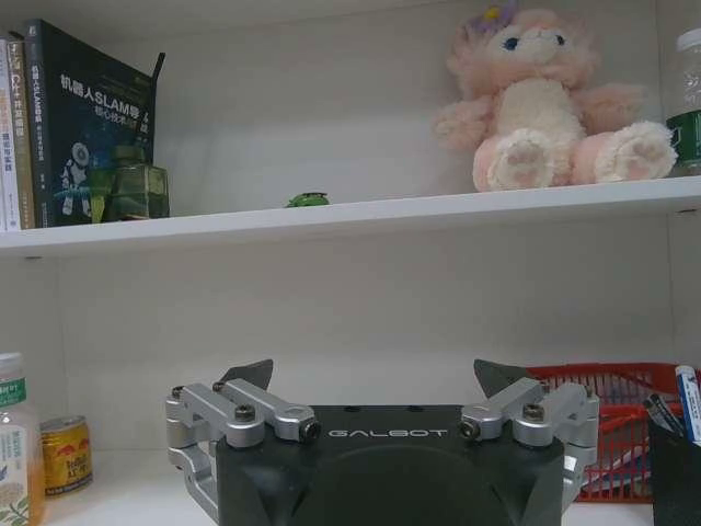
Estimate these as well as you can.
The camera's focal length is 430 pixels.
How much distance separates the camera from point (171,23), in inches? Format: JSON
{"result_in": 25.7}

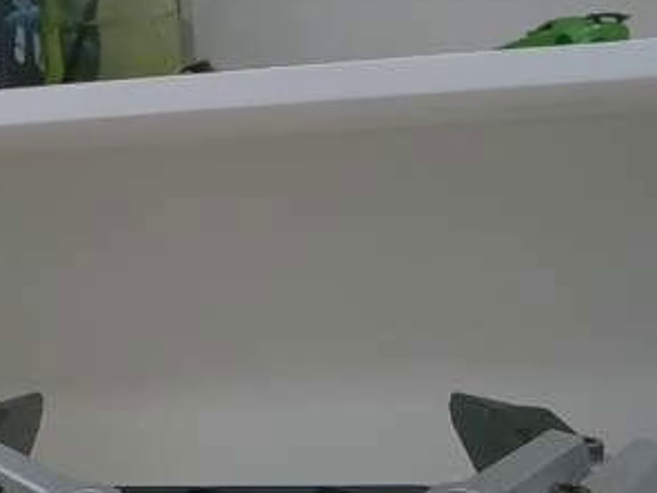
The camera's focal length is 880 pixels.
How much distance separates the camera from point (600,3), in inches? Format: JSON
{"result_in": 25.7}

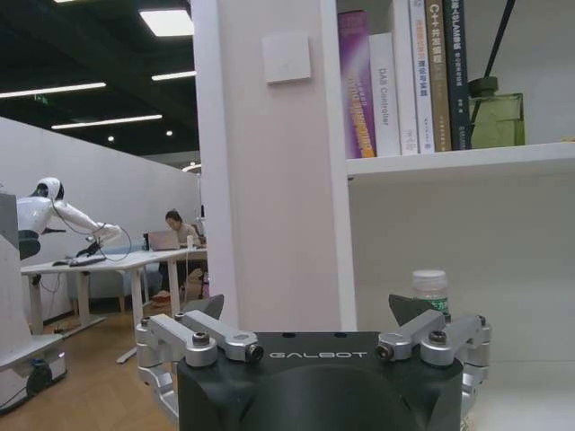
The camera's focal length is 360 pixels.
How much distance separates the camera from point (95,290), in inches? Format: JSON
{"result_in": 150.3}

